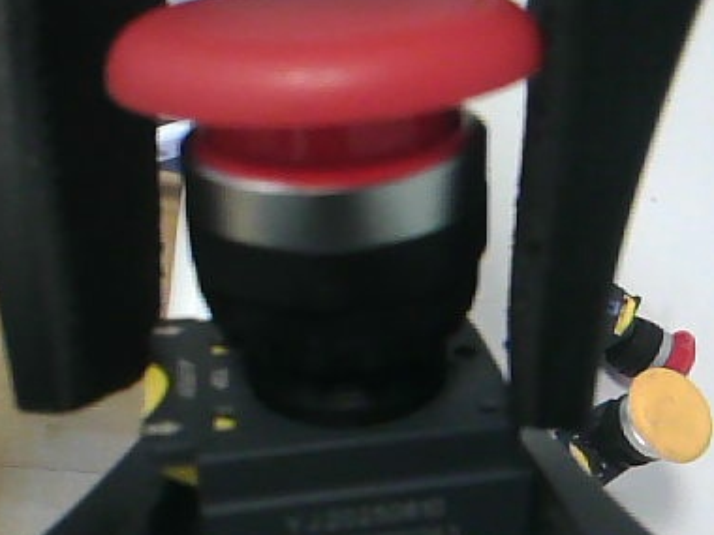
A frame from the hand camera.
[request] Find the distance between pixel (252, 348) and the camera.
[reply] 0.098 m
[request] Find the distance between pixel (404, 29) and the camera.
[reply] 0.076 m
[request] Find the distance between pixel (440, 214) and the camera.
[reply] 0.089 m
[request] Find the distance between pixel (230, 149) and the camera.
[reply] 0.088 m
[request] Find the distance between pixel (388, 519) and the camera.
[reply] 0.100 m
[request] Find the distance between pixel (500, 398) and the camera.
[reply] 0.104 m
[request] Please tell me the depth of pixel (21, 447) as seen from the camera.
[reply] 1.026 m
